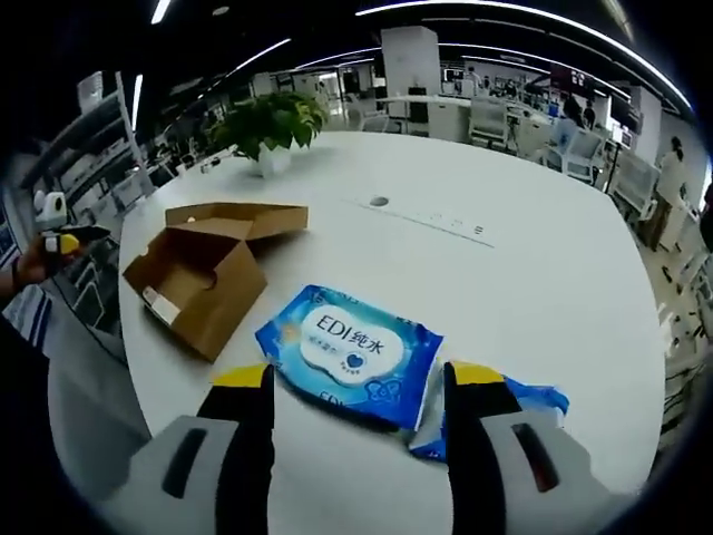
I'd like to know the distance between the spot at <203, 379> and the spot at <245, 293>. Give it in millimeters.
140 mm.
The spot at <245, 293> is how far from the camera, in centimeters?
30.2 cm.
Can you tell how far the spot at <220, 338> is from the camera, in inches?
10.3 in.
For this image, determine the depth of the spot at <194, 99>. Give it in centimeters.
371.1 cm.
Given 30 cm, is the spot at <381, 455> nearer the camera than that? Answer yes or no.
Yes.
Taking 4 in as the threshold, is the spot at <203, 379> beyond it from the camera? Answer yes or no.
Yes.
